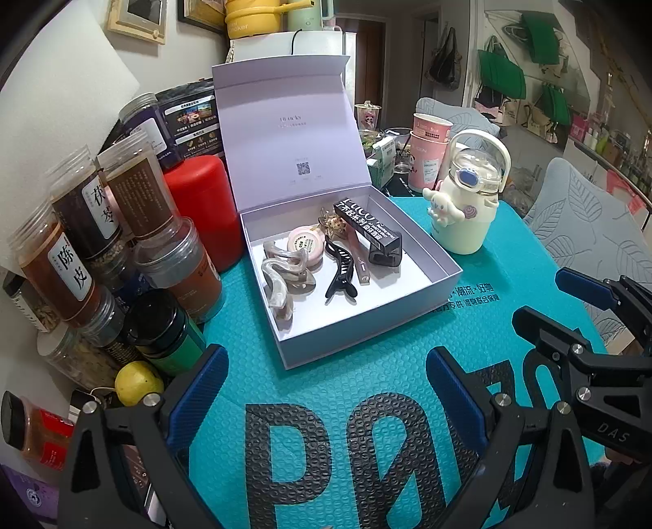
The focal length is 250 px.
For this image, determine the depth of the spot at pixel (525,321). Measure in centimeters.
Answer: 10.4 cm or so.
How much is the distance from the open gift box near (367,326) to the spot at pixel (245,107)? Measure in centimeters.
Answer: I'd say 36.0 cm.
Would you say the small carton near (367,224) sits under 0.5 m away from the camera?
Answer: yep
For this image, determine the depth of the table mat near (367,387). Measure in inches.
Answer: The depth is 9.0 in.
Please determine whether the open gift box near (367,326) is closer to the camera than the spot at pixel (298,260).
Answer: yep
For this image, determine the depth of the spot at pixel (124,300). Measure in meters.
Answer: The camera is 0.212 m from the spot at pixel (124,300).
